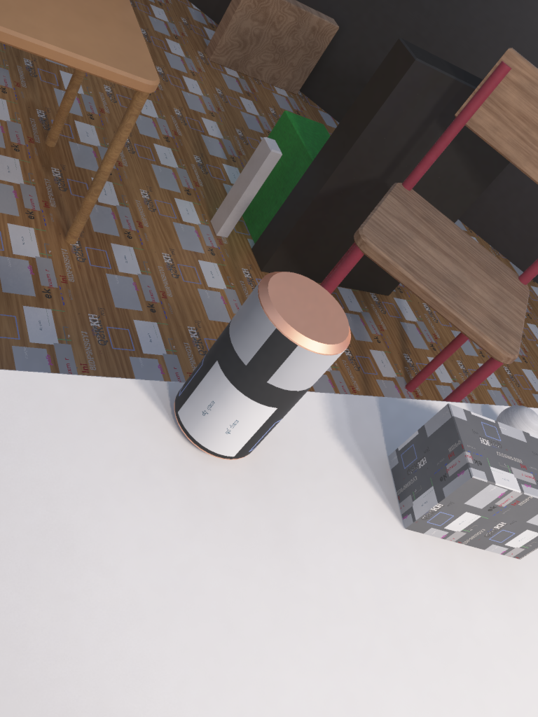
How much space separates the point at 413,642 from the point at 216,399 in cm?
20.6

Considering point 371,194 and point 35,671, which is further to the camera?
point 371,194

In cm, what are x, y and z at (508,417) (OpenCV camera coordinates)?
(22.2, 5.5, 67.1)

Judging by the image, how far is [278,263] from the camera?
2084 mm

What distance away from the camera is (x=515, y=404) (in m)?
2.393

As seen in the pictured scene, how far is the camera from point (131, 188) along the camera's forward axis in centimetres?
201.5

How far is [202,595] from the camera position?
0.411 m

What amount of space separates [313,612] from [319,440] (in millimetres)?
143

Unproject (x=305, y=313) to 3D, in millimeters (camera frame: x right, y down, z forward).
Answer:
(21, -27, 425)

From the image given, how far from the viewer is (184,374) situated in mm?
1644

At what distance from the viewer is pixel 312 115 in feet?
10.153

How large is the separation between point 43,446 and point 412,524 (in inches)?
10.76

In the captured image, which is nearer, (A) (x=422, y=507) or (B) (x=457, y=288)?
(A) (x=422, y=507)

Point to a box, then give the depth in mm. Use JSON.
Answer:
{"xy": [470, 482], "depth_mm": 499}

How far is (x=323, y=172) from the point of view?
6.221ft

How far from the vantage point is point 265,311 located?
41.3cm

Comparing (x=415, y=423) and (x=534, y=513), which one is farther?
(x=415, y=423)

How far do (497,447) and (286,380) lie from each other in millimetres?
199
